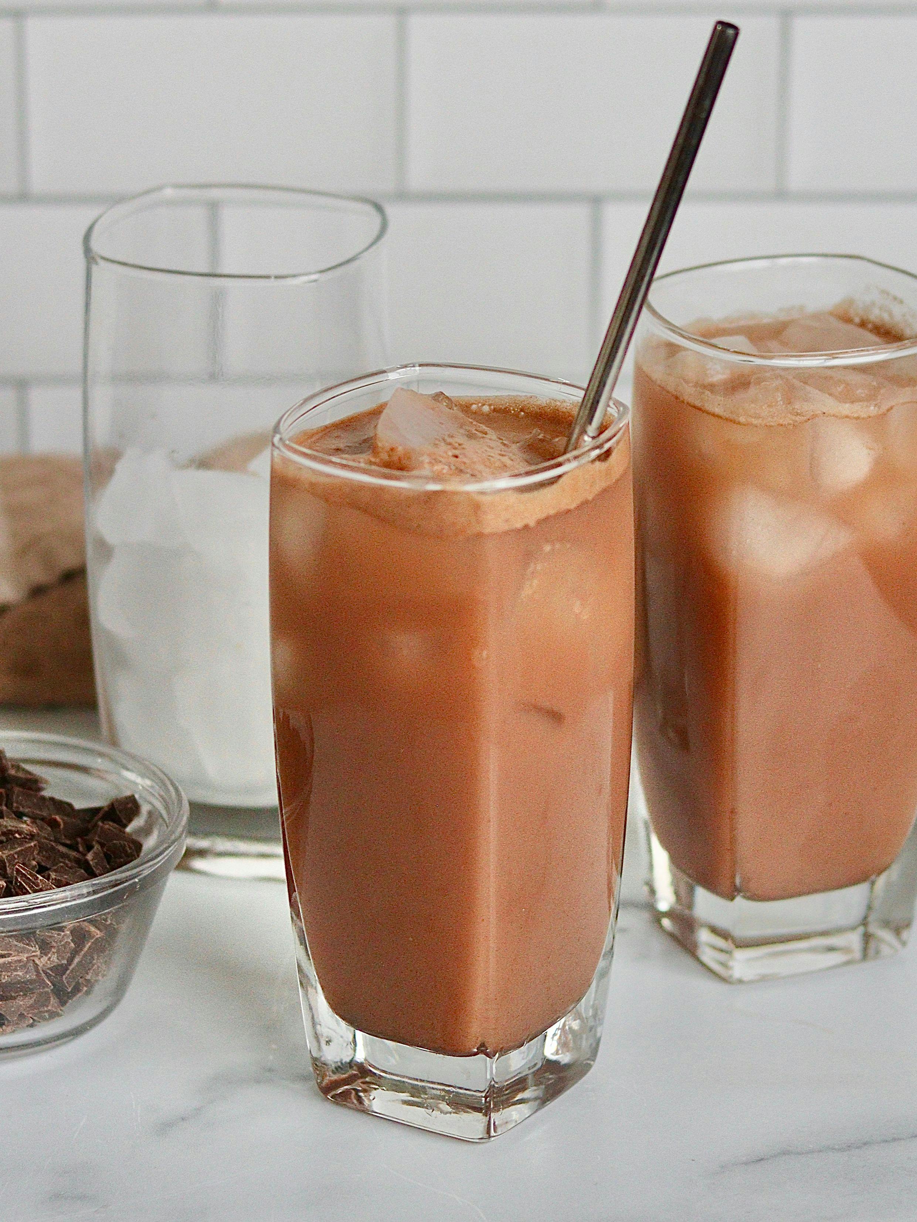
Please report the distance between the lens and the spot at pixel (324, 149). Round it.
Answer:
80 cm.
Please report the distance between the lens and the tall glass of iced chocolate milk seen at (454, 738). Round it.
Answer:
48 cm.
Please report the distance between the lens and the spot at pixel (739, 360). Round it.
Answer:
52 cm.
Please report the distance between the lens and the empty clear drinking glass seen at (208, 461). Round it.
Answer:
58 cm.
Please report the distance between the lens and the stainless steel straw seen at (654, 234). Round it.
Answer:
47 cm.
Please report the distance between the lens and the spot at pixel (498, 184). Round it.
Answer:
81 cm.
